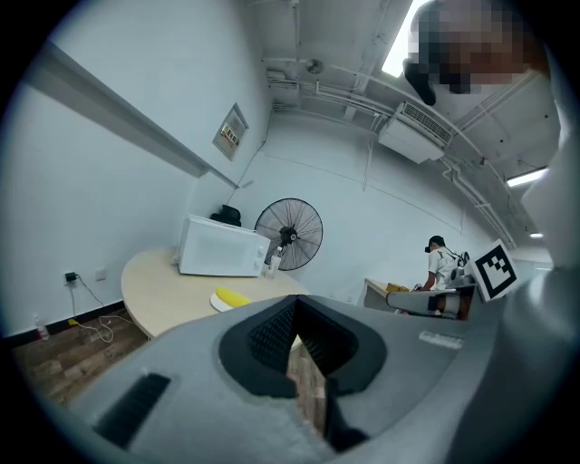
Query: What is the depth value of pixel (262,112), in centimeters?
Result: Maybe 168.5 cm.
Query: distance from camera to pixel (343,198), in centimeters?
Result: Looks like 195.3 cm.
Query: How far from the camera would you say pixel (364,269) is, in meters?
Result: Approximately 1.904 m.
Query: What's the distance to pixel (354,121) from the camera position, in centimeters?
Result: Pixel (354,121) sits about 191.3 cm away.
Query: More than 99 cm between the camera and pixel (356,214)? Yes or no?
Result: yes
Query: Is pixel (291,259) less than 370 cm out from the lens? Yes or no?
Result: yes
